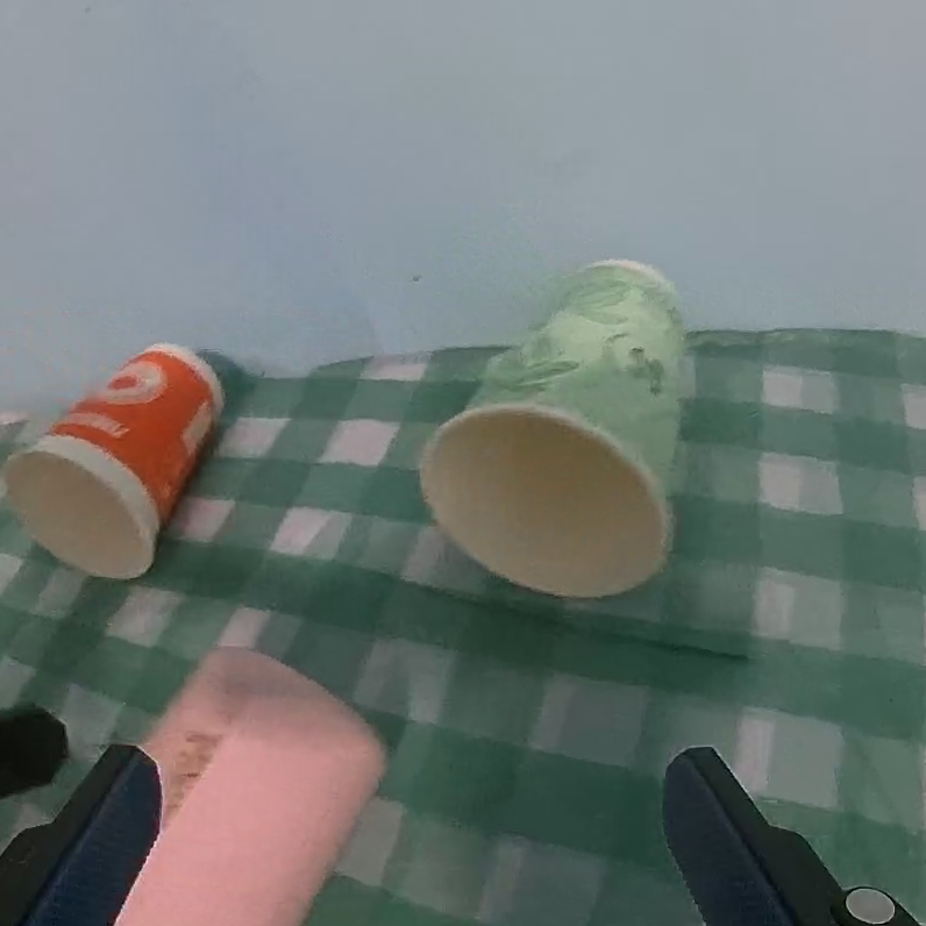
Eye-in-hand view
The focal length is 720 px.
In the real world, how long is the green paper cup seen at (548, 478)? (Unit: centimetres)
11.2 centimetres
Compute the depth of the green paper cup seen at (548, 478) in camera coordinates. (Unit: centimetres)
25.2 centimetres
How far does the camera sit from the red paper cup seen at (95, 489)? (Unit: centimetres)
30.5 centimetres
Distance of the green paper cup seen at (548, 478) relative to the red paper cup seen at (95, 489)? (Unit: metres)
0.200 metres
